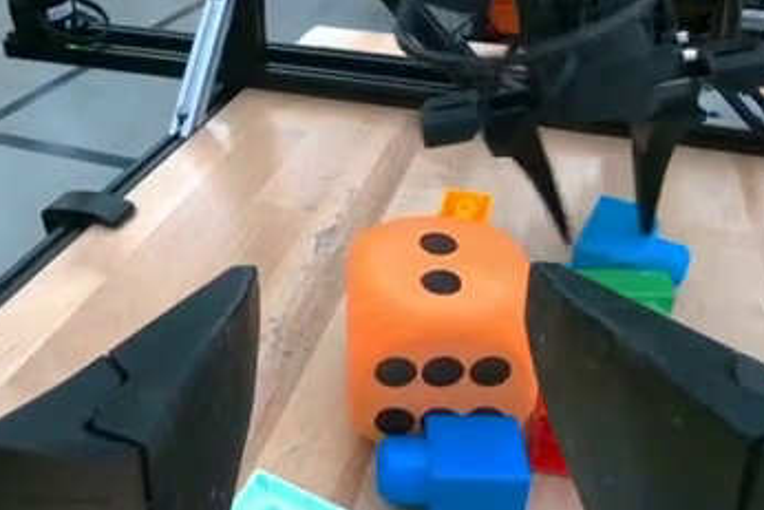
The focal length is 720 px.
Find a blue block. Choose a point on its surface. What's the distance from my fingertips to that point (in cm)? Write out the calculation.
Where the fingertips would meet: at (390, 289), depth ~ 10.9 cm
Blue block: at (453, 471), depth ~ 27.6 cm
Forward = object depth - fingertip depth = 27.6 - 10.9 = 16.7 cm
Right of the fingertips ~ 4.1 cm
Down from the fingertips ~ 9.9 cm
Total distance = sqrt(forward**2 + right**2 + down**2) = sqrt(16.7**2 + 4.1**2 + 9.9**2) = 19.8 cm
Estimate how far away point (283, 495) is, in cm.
28.8
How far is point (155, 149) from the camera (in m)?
0.577
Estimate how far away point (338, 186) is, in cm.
52.2
